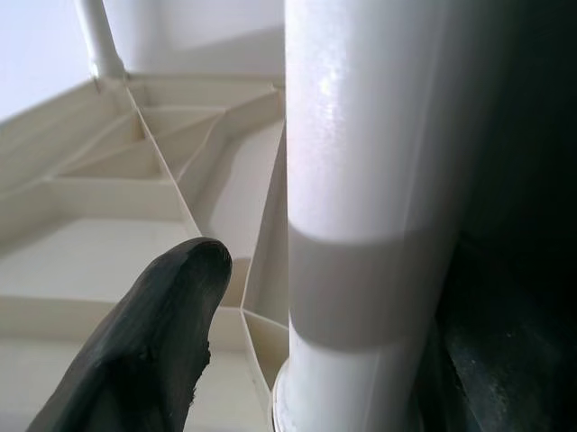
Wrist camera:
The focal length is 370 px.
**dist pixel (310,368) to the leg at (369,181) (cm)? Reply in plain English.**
Roughly 5 cm.

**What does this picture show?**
A close-up of a smooth white cylindrical post between dark gripper fingers, with a ribbed off-white plastic panel and another white post behind it.

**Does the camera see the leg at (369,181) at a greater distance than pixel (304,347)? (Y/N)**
N

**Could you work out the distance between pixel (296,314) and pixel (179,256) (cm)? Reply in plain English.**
My estimate is 3 cm.

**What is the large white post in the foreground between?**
The dark gripper fingers

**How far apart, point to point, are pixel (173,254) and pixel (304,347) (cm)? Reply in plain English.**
Looks like 4 cm.

